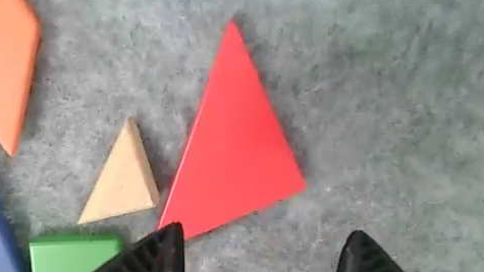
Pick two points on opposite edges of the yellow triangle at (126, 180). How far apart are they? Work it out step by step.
Real size ≈ 2.4 cm
Edge pixels: (102, 169), (158, 195)
Apparent size = sqrt((158 - 102)^2 + (195 - 169)^2) = 62 px
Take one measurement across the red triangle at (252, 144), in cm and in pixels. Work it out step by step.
Real size ≈ 4.1 cm
Edge pixels: (194, 125), (294, 159)
Apparent size = sqrt((294 - 194)^2 + (159 - 125)^2) = 106 px
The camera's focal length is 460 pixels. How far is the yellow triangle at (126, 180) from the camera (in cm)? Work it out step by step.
Depth = focal length * real size / apparent size = 460 * 2.4 / 62 = 17.8 cm
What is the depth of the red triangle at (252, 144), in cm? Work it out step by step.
Depth = focal length * real size / apparent size = 460 * 4.1 / 106 = 17.8 cm
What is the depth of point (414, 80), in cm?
17.0
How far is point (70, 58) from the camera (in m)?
0.167
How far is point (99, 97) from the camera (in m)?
0.172
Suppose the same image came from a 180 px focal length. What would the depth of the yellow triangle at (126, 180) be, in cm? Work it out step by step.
Depth = focal length * real size / apparent size = 180 * 2.4 / 62 = 7.0 cm
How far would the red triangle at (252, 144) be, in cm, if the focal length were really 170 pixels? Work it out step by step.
Depth = focal length * real size / apparent size = 170 * 4.1 / 106 = 6.6 cm
